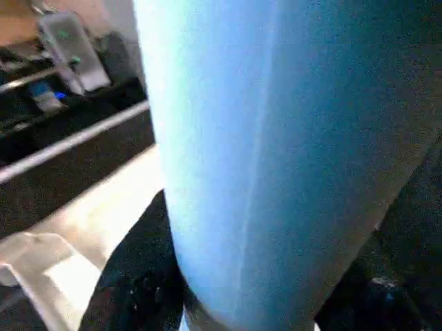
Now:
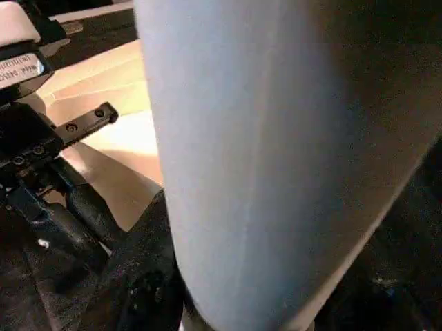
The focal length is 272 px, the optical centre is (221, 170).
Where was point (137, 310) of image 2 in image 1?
on the gripper
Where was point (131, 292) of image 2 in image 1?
on the gripper
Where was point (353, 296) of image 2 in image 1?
on the gripper
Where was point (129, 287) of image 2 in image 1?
on the gripper
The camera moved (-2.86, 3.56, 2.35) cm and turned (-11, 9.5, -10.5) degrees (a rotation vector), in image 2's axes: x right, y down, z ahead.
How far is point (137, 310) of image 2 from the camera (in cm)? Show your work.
Match in image 1: it moves with the camera, so can't triangulate
Depth by eye ≈ 6.3 cm
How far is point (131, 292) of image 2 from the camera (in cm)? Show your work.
Match in image 1: it moves with the camera, so can't triangulate
Depth by eye ≈ 6.4 cm
